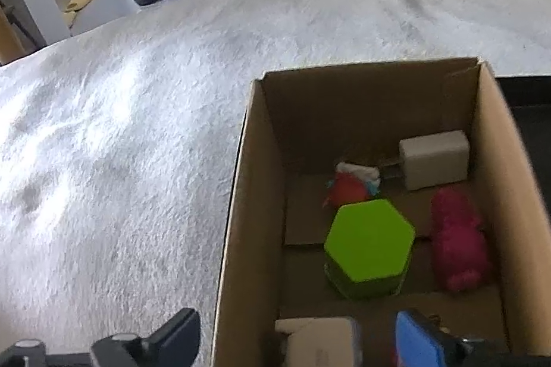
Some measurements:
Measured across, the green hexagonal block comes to 4.8 centimetres.
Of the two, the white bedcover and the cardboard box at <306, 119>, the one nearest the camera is the cardboard box.
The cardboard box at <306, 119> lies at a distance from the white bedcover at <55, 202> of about 27.4 centimetres.
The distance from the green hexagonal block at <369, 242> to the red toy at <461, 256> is 5.6 centimetres.
